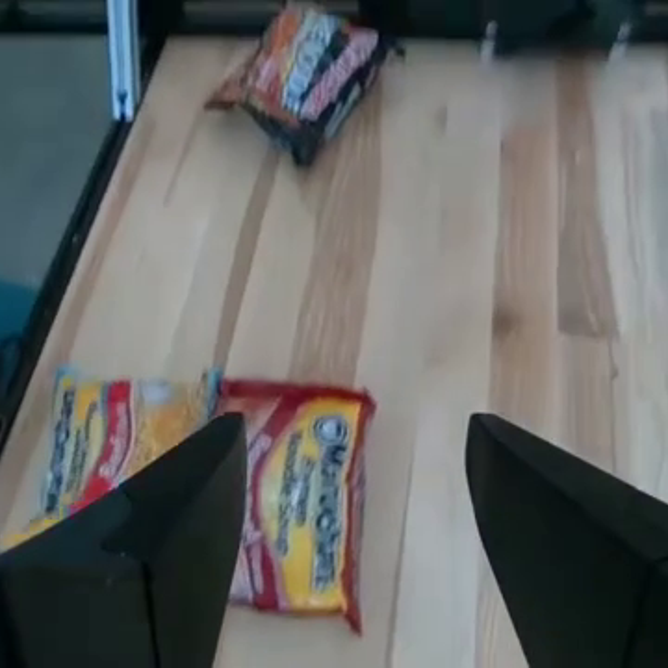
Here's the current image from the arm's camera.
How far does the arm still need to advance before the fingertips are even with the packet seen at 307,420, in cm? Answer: 22.2
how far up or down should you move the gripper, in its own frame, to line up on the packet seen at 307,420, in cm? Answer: down 11.6
